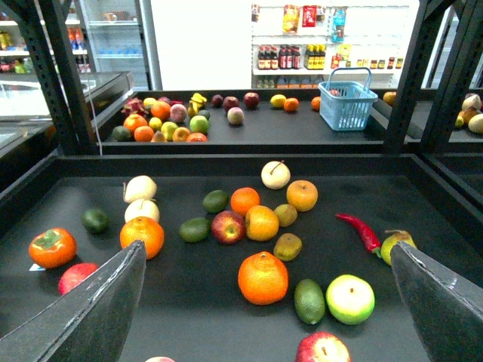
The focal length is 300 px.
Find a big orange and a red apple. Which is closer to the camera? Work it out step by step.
Big orange: at (262, 278), depth ≈ 54.3 cm
Red apple: at (227, 225), depth ≈ 68.7 cm
Comparison: 54.3 < 68.7
Closer: big orange
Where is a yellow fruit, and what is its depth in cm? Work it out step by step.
Pixel: (262, 222)
Edges: (262, 205), (262, 241)
Apparent span = 241 − 205 = 36 px
Actual span ≈ 8.6 cm
Depth = focal length × actual span / apparent span = 300 × 8.6 / 36 = 71.7 cm
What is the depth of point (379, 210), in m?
0.832
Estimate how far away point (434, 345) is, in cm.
8.2
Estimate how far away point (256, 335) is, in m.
0.524
